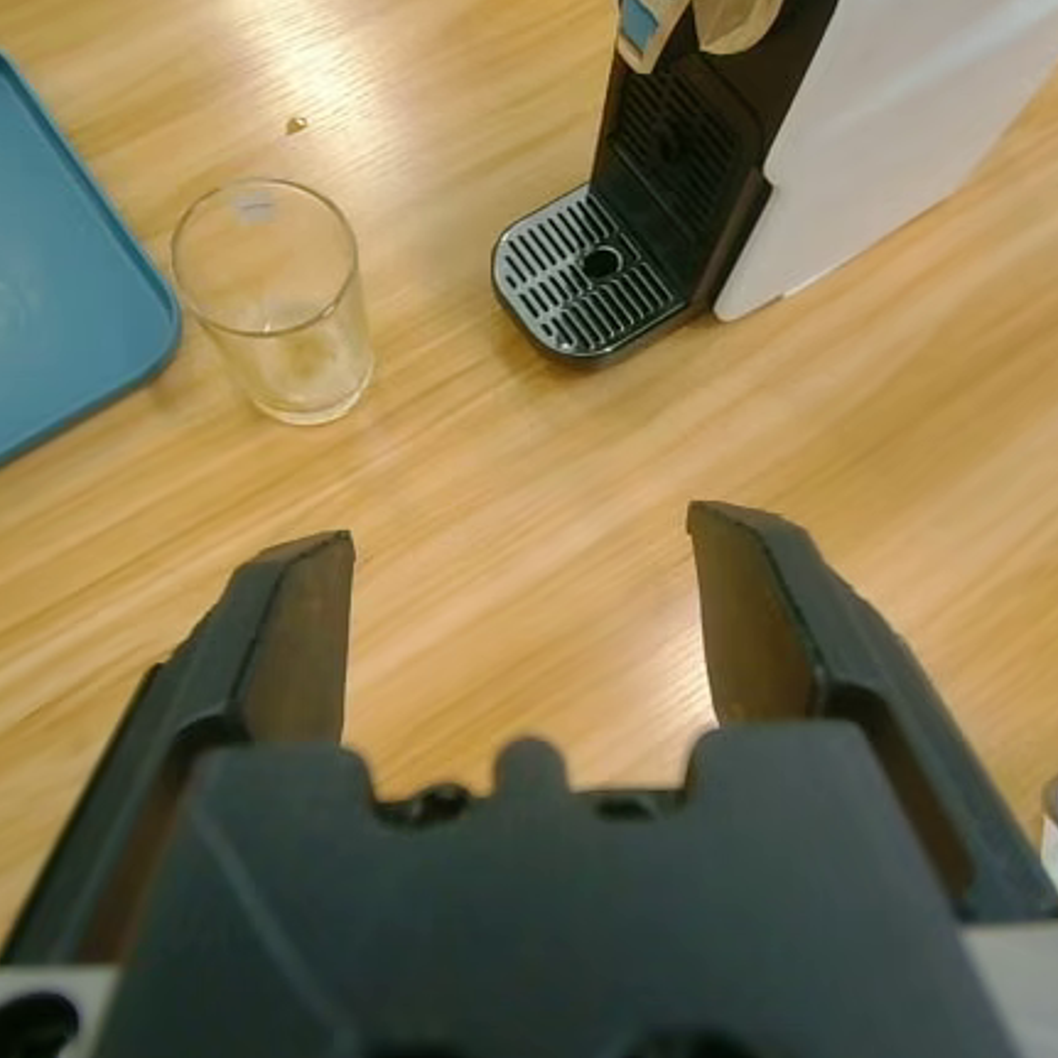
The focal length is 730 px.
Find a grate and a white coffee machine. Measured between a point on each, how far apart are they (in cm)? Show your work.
Grate: at (575, 276), depth ≈ 36.0 cm
White coffee machine: at (799, 101), depth ≈ 24.0 cm
Difference in the image plane ≈ 6.3 cm
Depth difference = 36.0 - 24.0 = 12.0 cm
Total distance = √(difference in the image plane² + depth difference²) = √(6.3² + 12.0²) = 13.6 cm
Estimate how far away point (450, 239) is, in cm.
38.5
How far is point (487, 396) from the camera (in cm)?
36.6
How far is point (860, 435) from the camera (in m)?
0.372
